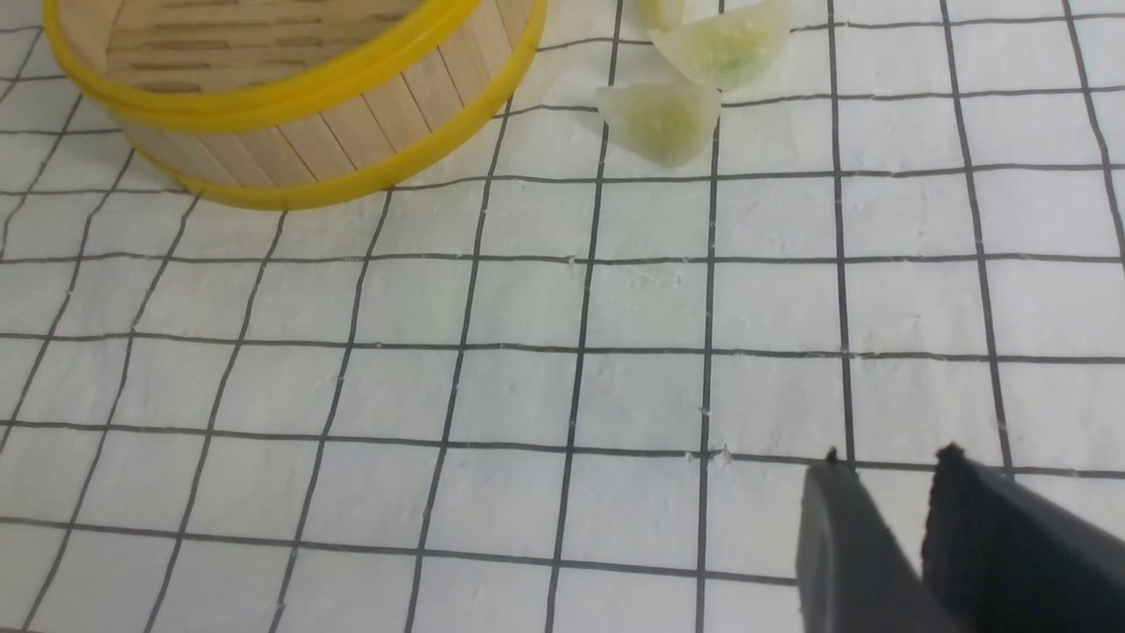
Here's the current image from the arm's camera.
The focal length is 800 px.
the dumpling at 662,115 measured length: 1.9 inches
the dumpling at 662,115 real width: 1.3 inches
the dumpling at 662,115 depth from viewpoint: 13.0 inches
